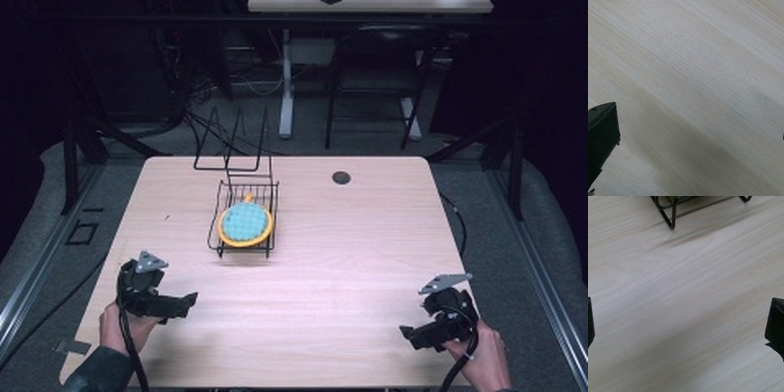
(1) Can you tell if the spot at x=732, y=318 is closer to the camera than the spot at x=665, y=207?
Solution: Yes
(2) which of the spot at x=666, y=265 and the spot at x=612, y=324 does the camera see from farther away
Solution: The spot at x=666, y=265
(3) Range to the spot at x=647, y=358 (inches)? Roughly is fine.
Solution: 6 inches
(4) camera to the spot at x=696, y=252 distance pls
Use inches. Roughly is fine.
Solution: 8 inches
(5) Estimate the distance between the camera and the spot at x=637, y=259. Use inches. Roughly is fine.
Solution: 7 inches
